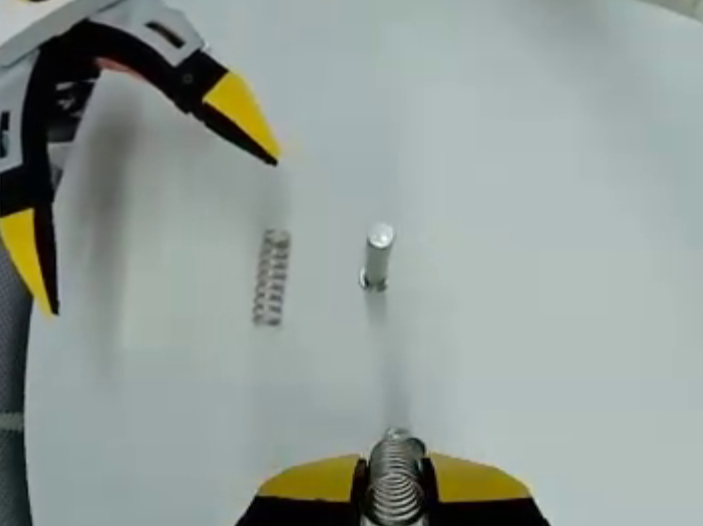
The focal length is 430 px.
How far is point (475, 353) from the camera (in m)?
0.224
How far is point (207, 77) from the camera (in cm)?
17.3
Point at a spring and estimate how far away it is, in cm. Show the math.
Location: (275, 247)
Opposite edges: (266, 324), (277, 230)
Size in pixels = sqrt((277 - 266)^2 + (324 - 230)^2) = 95 px
Physical size: about 5.4 cm
Depth = focal length * physical size / size in pixels = 430 * 5.4 / 95 = 24.4 cm
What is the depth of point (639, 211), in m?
0.266
